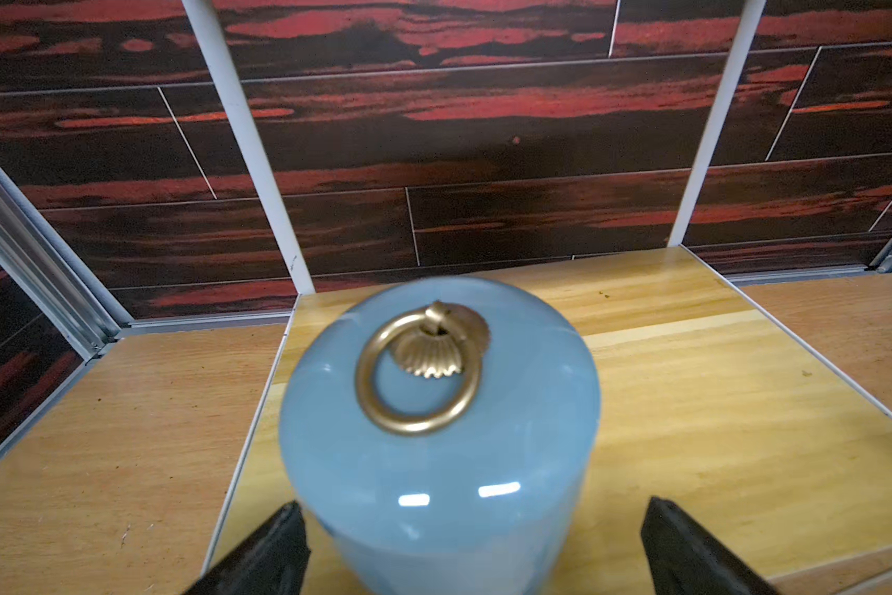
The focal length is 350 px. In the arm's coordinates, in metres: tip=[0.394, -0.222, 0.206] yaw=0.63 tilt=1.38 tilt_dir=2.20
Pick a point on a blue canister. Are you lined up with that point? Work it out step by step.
Blue canister: at (442, 398)
Where the gripper would land if it went straight down: (471, 518)
Gap right in the image ~ -0.004 m
Gap up in the image ~ -0.002 m
Image right, in the arm's axes = (cos(yaw), sin(yaw)) = (cos(0.63), sin(0.63)) = (0.808, 0.589)
Image up, in the arm's axes = (-sin(yaw), cos(yaw)) = (-0.589, 0.808)
Move = gap right * image right + gap up * image up = -0.004 * (0.808, 0.589) + (-0.002) * (-0.589, 0.808) = (-0.002, -0.004) m
Goal = tip + move = (0.394, -0.222) + (-0.002, -0.004) = (0.392, -0.226) m
Distance to move = sqrt((-0.002)**2 + (-0.004)**2) = 0.004 m
Lined up (within 0.02 m)? 0.004 < 0.02, so yes
